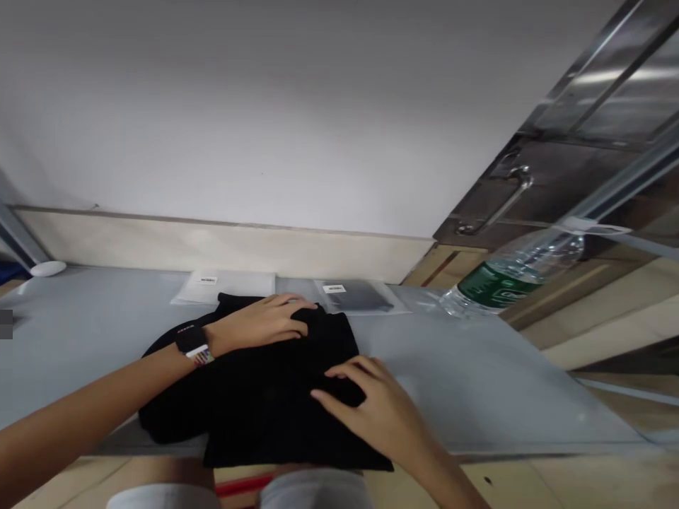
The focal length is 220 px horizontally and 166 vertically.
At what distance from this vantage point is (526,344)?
2.008 feet

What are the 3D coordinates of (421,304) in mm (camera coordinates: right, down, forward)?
(191, 164, 634)

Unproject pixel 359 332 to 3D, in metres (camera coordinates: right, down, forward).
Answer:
(0.033, 0.204, 0.464)

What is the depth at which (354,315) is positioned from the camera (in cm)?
50.7

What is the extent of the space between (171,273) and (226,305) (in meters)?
0.201

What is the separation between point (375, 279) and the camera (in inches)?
25.85

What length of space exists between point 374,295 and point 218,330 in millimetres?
405

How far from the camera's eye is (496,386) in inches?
18.05

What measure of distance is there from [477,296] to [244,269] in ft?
1.710

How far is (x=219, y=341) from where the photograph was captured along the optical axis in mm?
262

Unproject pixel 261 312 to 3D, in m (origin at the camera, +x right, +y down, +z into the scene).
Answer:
(-0.119, 0.117, 0.321)

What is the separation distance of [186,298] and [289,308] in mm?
232

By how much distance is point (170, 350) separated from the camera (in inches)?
8.71

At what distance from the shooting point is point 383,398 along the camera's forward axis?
0.297 m

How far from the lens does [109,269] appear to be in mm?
411

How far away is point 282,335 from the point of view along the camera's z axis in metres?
0.336

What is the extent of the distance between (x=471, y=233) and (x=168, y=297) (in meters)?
0.816

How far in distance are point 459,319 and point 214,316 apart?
0.552 metres
